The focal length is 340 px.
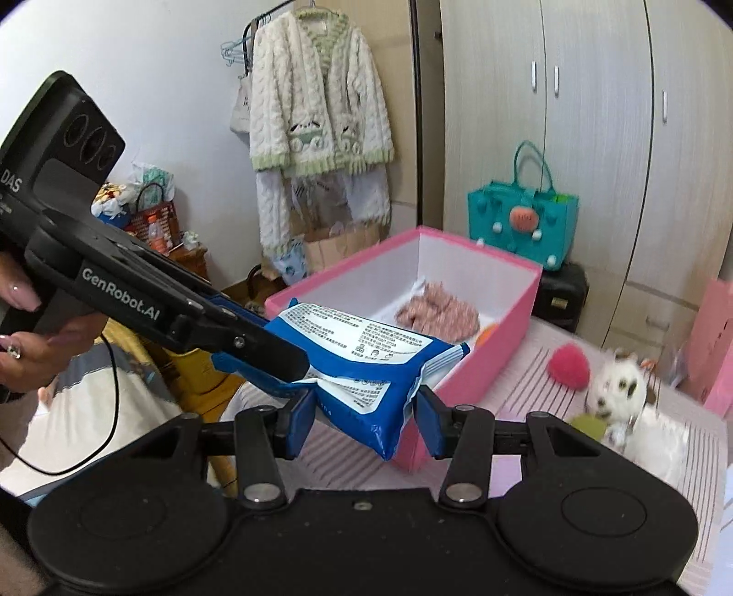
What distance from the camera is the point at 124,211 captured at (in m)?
1.084

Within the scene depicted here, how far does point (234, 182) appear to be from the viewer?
61.34 inches

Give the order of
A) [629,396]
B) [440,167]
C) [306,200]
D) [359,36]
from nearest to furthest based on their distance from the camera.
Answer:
[629,396], [359,36], [440,167], [306,200]

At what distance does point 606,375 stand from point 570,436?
1.047 ft

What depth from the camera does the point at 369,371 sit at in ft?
0.505

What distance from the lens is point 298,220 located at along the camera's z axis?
1.698 meters

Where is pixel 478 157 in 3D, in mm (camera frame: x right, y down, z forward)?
(394, -540, 1014)

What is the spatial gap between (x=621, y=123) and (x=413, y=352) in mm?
1069

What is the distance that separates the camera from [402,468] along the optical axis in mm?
305

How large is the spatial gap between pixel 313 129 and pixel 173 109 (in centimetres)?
75.0

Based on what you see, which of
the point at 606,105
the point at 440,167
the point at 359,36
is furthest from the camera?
the point at 440,167

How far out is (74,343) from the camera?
5.31 inches

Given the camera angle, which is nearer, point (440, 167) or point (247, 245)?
point (440, 167)

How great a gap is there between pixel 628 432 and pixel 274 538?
0.411 meters

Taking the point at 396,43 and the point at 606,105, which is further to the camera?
the point at 396,43

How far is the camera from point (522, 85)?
2.604 feet

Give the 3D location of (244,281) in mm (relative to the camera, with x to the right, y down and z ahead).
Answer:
(-665, -209, 1860)

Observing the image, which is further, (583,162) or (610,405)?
(583,162)

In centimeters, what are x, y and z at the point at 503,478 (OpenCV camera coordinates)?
(13.1, 14.9, 27.3)

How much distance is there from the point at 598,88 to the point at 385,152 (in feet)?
2.705

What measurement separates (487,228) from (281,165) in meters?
0.678

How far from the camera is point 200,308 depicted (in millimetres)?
118

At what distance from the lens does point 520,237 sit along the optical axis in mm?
886
